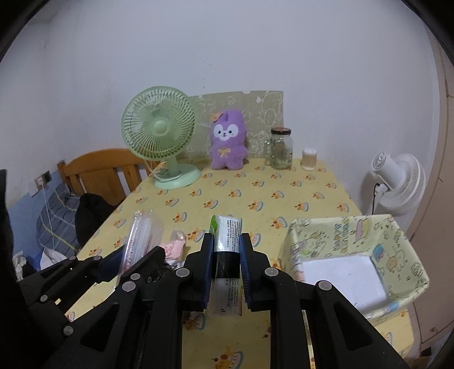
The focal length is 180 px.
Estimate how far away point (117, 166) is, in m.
0.789
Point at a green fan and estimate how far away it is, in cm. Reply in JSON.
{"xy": [158, 122], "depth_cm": 39.8}
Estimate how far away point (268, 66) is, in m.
0.505
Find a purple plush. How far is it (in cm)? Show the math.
Position in the image: (229, 131)
Edge pixels: (211, 139), (245, 139)
Size in pixels = 245 - 211 = 34 px
Real size: about 12.0 cm
Depth = focal length * real size / size in pixels = 180 * 12.0 / 34 = 63.5 cm
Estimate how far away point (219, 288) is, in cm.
9.6
